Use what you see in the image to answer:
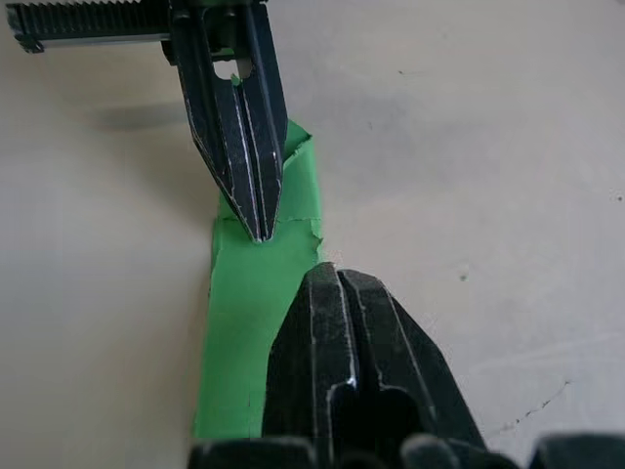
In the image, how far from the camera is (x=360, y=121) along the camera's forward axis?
170mm

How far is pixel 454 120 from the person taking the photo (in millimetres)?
177

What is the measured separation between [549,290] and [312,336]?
113mm

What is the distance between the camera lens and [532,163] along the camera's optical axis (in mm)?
170

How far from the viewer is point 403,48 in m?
0.201

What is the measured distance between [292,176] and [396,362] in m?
0.099

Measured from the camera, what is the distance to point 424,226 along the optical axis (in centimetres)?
14.6

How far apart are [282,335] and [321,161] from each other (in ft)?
0.318

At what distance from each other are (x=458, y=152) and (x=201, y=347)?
0.131 metres

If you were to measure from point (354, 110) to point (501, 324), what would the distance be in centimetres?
10.7

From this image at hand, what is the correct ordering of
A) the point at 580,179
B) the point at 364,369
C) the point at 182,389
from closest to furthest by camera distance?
the point at 364,369 → the point at 182,389 → the point at 580,179

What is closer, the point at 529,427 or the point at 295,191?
the point at 529,427

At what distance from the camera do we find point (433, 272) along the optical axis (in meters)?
0.137

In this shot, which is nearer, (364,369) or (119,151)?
(364,369)

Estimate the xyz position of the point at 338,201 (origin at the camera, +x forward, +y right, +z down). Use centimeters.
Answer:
(14.7, 1.0, -1.2)

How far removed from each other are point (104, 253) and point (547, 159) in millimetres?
187

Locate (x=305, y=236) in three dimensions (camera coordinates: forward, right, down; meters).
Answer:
(0.137, -0.003, 0.002)

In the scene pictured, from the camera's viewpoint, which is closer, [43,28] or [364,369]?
[364,369]

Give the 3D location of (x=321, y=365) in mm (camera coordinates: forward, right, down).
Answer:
(60, 1, 21)

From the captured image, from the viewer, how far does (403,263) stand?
13.7cm

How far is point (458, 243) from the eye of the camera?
0.144 m

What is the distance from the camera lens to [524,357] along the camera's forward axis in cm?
12.6

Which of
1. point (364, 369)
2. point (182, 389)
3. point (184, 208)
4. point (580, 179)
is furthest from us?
point (580, 179)
